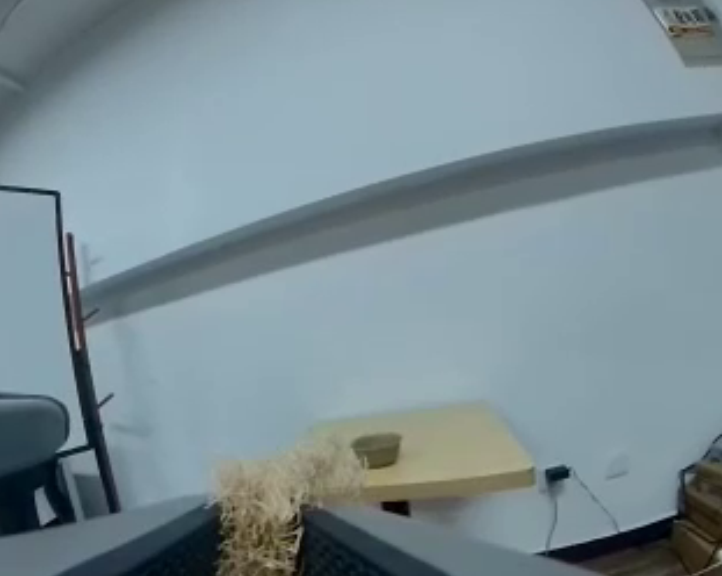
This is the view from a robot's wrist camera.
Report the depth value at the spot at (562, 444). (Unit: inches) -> 41.4 inches
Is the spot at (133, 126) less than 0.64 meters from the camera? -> no
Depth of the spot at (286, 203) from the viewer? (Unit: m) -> 1.100 meters
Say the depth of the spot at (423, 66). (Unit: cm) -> 108.5 centimeters
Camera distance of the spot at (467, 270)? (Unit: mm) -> 1150 millimeters
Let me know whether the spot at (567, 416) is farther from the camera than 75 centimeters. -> yes
